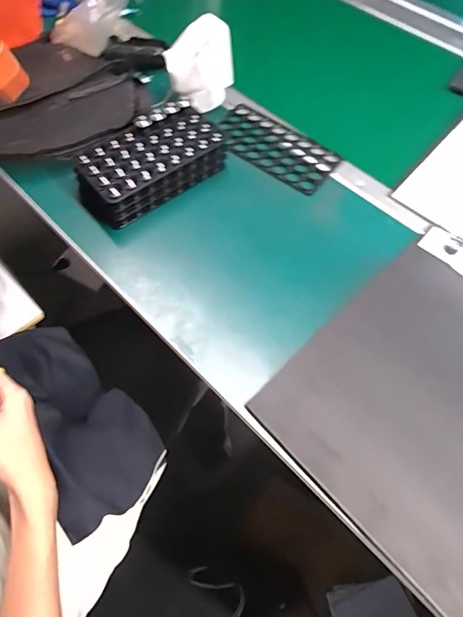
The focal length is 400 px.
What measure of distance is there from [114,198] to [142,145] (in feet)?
0.308

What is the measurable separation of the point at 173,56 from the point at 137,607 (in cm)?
89.8

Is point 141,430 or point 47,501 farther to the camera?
point 141,430

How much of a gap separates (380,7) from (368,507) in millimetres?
959

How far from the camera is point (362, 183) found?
0.599 m

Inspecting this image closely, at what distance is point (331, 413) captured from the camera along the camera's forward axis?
43.4 cm

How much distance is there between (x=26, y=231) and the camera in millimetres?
1102

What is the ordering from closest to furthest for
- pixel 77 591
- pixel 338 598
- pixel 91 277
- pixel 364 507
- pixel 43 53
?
pixel 364 507, pixel 77 591, pixel 43 53, pixel 338 598, pixel 91 277

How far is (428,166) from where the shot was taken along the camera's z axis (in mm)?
619

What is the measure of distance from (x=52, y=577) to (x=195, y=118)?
558 mm

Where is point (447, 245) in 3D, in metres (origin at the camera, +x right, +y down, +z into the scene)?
(0.276, -0.084, 0.546)

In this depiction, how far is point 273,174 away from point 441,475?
1.363ft

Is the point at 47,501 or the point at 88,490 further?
the point at 88,490

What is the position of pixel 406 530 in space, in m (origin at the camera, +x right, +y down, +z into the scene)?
(0.158, 0.201, 0.403)

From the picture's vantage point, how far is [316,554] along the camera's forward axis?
0.863m

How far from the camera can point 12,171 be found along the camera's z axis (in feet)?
1.706

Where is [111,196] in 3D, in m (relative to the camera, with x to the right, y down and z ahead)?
(-0.147, -0.138, 0.471)

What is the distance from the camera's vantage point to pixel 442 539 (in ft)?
1.318

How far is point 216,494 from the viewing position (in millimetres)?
1015

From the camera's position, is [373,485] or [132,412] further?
[132,412]

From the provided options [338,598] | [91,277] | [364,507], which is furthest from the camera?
[91,277]

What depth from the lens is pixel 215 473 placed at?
993mm

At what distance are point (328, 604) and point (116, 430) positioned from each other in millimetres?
554
